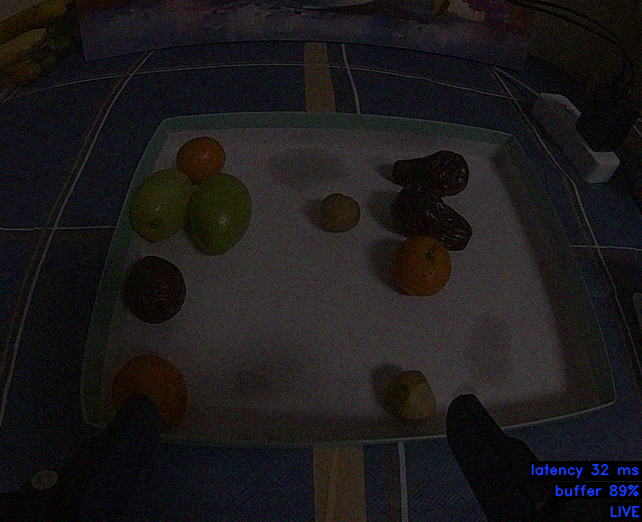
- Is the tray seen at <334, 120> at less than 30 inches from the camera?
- Yes
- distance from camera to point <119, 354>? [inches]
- 7.5 inches
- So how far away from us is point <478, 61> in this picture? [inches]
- 17.2 inches
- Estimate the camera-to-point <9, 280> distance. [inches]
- 8.4 inches
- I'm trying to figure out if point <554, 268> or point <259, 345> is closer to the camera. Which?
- Point <259, 345>
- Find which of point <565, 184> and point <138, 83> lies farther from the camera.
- Point <138, 83>
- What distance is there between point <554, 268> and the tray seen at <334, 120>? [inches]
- 7.7 inches
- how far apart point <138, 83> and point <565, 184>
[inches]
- 16.9 inches
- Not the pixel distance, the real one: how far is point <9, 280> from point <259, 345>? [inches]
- 7.6 inches
